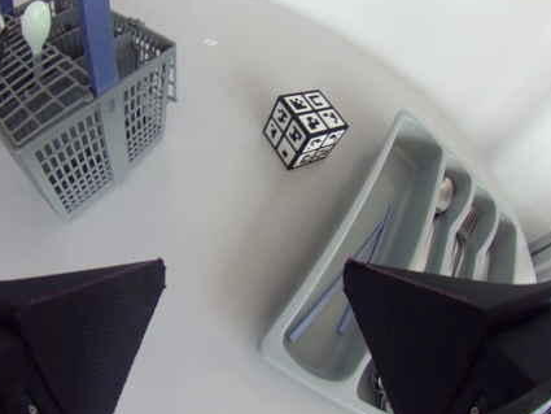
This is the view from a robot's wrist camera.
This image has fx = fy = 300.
[request] Say the depth of point <323, 405>.
[reply] The camera is 8.8 inches from point <323, 405>.
[request] Point <459, 321> nearer to the lens than the drawer tray @ <309, 317>? (yes/no)
[reply] Yes
[request] Distance from camera to point <311, 274>: does it exceed 3.9 inches? (yes/no)
[reply] Yes
[request] At what distance from the camera does point <445, 209> appear?
[reply] 14.8 inches or so.
[request] Which one is closer to the lens, point <319, 27> or point <46, 201>, in this image?
[reply] Should be point <46, 201>.
[request] How far away does point <351, 375> sit from the point where this was shot?
[reply] Somewhere near 8.3 inches.
[request] Estimate the real-world distance between the drawer tray @ <309, 317> and point <323, 405>.
[reply] Close to 3.5 inches.
